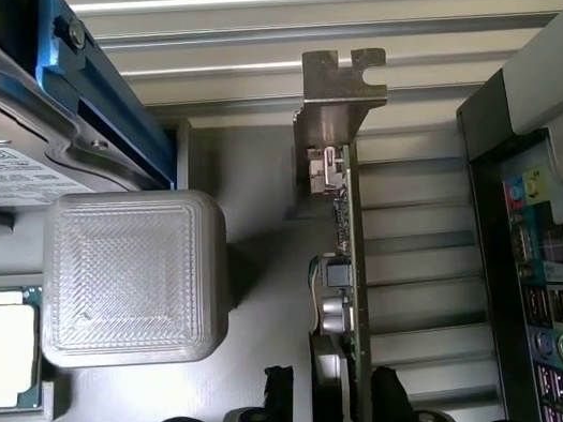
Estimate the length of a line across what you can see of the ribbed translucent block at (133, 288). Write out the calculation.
Actual size ≈ 2.7 cm
Endpoints: (130, 193), (137, 363)
Size in the image = √((137 − 130)² + (363 − 193)²) = 170 px
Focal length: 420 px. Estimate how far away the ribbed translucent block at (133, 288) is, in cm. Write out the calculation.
Depth = focal length × actual size / size in the image = 420 × 2.7 / 170 = 6.7 cm
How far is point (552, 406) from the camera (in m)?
0.18
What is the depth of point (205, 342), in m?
0.07
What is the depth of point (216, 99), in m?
0.23
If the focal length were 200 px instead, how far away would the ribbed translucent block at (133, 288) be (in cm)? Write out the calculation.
Depth = focal length × actual size / size in the image = 200 × 2.7 / 170 = 3.2 cm
